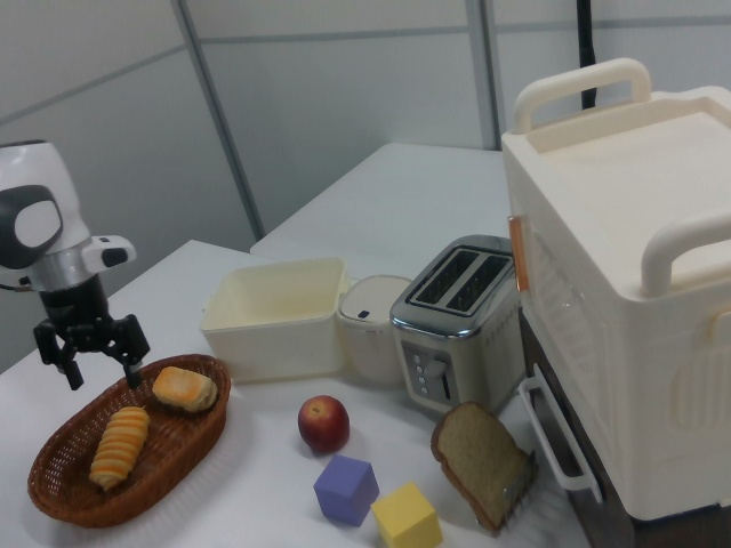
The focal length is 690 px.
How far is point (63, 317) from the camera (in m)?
0.883
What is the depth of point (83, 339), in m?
0.925
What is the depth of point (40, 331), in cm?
93.2
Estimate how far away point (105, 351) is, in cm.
91.8
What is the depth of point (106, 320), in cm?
91.5
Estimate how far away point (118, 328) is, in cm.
90.3
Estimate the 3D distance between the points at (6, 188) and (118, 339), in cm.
26.3
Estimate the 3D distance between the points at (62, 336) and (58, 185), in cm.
21.7
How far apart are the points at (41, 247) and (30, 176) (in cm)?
8.5
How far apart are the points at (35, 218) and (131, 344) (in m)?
0.215
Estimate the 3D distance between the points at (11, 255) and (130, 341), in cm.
20.5
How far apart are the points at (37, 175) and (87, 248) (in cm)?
11.0
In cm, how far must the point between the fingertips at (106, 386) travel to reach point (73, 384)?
4.6
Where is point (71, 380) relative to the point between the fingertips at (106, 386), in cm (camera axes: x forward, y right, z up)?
-0.5, -4.7, 0.9
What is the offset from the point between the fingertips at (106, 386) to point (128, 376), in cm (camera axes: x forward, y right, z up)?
-3.0, 4.1, 1.9
